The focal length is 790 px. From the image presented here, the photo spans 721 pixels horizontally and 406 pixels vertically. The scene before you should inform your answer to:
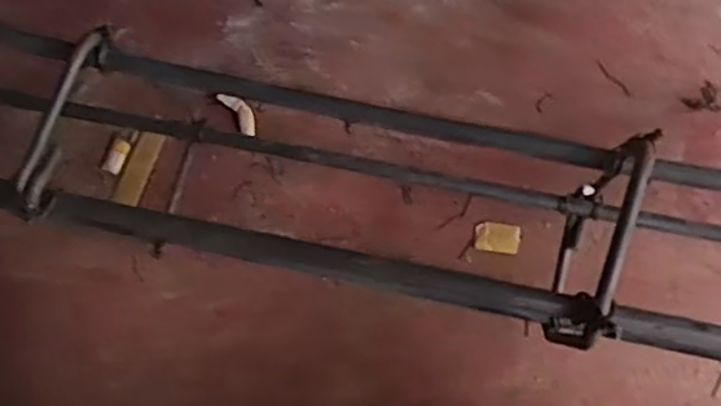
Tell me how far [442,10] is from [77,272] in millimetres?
272

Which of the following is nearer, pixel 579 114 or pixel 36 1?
pixel 579 114

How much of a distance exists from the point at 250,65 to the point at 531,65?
16.7 centimetres

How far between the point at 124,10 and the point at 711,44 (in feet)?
1.15

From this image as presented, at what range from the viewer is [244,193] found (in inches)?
18.71

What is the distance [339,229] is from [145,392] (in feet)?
0.50

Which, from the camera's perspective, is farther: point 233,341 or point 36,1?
point 36,1

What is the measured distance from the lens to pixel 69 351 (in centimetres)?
48.4

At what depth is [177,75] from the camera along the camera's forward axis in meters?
0.29

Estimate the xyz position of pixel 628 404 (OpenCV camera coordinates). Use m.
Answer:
(0.146, 0.110, 0.430)

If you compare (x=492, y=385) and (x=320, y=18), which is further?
(x=320, y=18)

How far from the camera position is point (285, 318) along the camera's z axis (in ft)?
1.47

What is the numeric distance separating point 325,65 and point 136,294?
17.9cm

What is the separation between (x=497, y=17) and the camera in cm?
46.9

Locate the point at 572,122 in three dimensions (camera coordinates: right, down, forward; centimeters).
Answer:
(12.1, -4.6, 45.3)

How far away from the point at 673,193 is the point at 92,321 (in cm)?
35.0

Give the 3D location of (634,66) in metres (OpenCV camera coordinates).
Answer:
(0.158, -0.079, 0.457)

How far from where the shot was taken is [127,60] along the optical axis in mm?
287

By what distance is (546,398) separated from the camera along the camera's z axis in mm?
437

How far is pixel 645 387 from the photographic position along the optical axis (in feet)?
1.41

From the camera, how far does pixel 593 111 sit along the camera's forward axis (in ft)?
1.49
